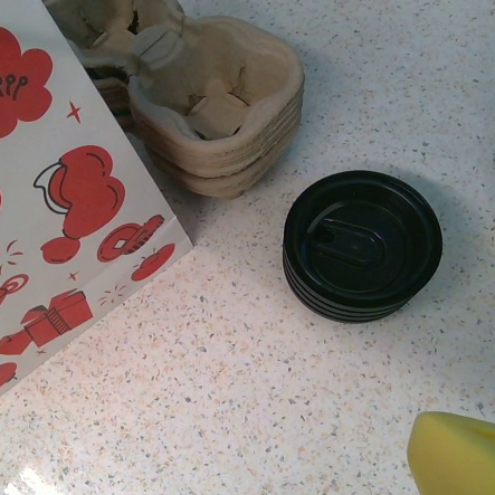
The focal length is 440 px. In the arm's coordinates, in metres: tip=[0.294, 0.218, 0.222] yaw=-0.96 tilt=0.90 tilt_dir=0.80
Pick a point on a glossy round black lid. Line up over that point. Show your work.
Glossy round black lid: pixel (361, 235)
Spot straight below the gripper: (270, 456)
Offset right in the image ≈ 0.071 m
Offset up in the image ≈ 0.127 m
Image right, in the arm's axes = (cos(yaw), sin(yaw)) = (cos(-0.96), sin(-0.96)) = (0.574, -0.819)
Image up, in the arm's axes = (-sin(yaw), cos(yaw)) = (0.819, 0.574)
Move = offset right × image right + offset up × image up = 0.071 × (0.574, -0.819) + 0.127 × (0.819, 0.574) = (0.145, 0.015) m
New position = tip + move = (0.294, 0.218) + (0.145, 0.015) = (0.439, 0.233) m
Length of the move = √(0.145² + 0.015²) = 0.146 m
Already lined up (within 0.02 m)? 0.146 ≥ 0.02, so no
